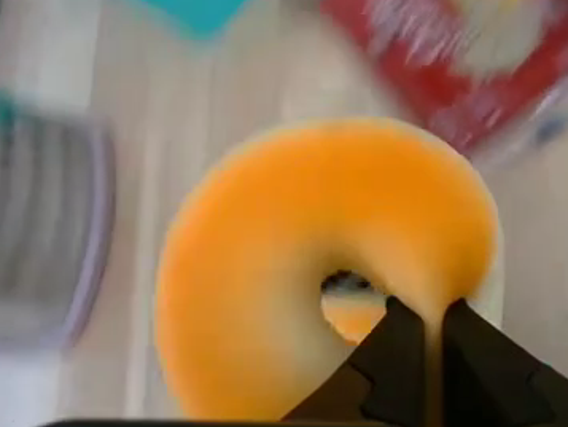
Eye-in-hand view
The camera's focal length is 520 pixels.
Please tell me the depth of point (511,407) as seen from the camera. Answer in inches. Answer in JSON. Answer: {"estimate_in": 2.3}
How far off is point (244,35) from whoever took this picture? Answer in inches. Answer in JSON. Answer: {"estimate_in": 13.3}
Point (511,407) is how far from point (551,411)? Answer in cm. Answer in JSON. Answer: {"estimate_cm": 0.5}
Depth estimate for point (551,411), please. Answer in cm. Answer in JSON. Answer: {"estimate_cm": 5.5}
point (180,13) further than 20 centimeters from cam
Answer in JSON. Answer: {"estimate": true}
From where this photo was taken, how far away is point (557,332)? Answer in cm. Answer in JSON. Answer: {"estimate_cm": 21.0}
